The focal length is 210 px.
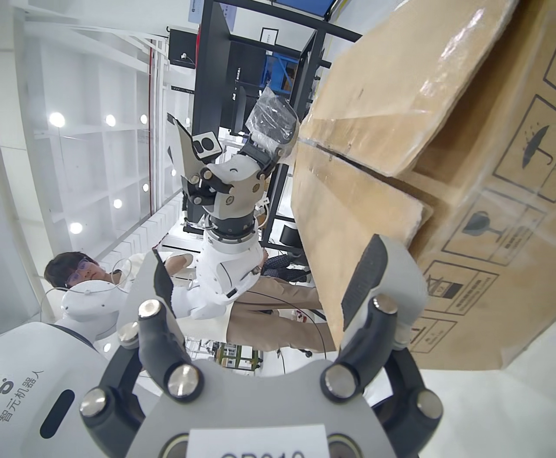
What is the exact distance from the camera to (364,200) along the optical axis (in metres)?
0.143

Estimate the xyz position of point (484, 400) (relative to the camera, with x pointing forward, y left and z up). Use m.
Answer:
(0.163, -0.193, -0.155)

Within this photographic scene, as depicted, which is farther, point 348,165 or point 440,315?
point 348,165

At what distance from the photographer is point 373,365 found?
0.198 ft

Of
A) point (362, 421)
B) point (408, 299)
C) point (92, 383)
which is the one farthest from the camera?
point (92, 383)

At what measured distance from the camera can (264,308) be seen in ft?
3.186

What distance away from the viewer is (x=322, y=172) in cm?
23.5

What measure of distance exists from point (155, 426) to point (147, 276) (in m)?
0.058

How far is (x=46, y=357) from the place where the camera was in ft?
1.012

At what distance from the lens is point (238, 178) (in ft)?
0.721

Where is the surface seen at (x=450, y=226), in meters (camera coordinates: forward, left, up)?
(0.095, -0.086, 0.001)

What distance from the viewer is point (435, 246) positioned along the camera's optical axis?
0.101 metres

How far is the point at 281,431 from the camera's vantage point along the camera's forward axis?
0.152 ft

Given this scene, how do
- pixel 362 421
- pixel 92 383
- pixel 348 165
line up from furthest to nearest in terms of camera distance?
pixel 92 383
pixel 348 165
pixel 362 421

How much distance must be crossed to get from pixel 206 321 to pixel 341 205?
88.4 cm

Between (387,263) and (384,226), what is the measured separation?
0.043 meters

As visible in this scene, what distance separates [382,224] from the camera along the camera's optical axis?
12.0cm

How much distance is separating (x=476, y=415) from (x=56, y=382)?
538 millimetres

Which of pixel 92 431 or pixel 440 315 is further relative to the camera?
pixel 440 315

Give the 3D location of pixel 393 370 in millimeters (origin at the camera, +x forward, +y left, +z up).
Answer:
(73, -45, -52)

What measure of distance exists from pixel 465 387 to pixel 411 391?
21.4cm

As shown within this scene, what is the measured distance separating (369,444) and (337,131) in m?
0.214

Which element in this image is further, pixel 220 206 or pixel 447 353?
pixel 220 206
